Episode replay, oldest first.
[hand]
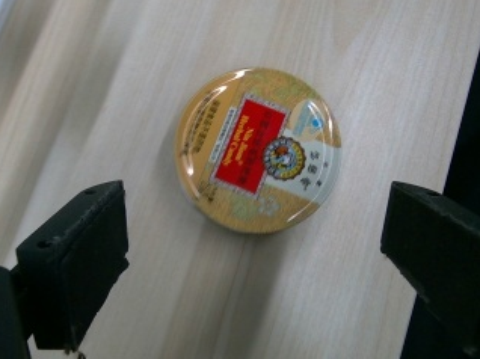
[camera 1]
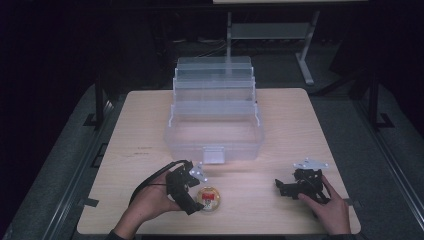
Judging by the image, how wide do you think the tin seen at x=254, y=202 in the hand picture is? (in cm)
6.9
